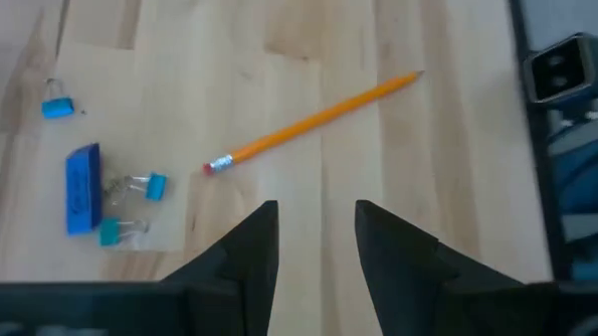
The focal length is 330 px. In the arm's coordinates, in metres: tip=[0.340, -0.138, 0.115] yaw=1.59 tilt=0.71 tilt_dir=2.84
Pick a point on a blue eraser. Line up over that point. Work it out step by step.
Blue eraser: at (82, 187)
Where the gripper would land: (261, 238)
Error right in the picture ≈ -0.103 m
Error up in the picture ≈ 0.024 m
Picture right, in the arm's axes = (cos(yaw), sin(yaw)) = (cos(1.59), sin(1.59)) = (-0.019, 1.000)
Picture up, in the arm's axes = (-sin(yaw), cos(yaw)) = (-1.000, -0.019)
Move = error right × picture right + error up × picture up = -0.103 × (-0.019, 1.000) + 0.024 × (-1.000, -0.019) = (-0.022, -0.103) m
Target = tip + move = (0.340, -0.138) + (-0.022, -0.103) = (0.318, -0.241) m
Distance to move = √((-0.022)² + (-0.103)²) = 0.105 m
Lined up before moving (within 0.02 m)? 0.105 ≥ 0.02, so no
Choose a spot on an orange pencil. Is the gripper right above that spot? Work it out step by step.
Orange pencil: at (315, 123)
Where the gripper would land: (261, 238)
Error right in the picture ≈ 0.036 m
Error up in the picture ≈ 0.079 m
Picture right, in the arm's axes = (cos(yaw), sin(yaw)) = (cos(1.59), sin(1.59)) = (-0.019, 1.000)
Picture up, in the arm's axes = (-sin(yaw), cos(yaw)) = (-1.000, -0.019)
Move = error right × picture right + error up × picture up = 0.036 × (-0.019, 1.000) + 0.079 × (-1.000, -0.019) = (-0.080, 0.034) m
Target = tip + move = (0.340, -0.138) + (-0.080, 0.034) = (0.260, -0.104) m
Distance to move = √((-0.080)² + 0.034²) = 0.087 m
Lined up (within 0.02 m)? 0.087 ≥ 0.02, so no
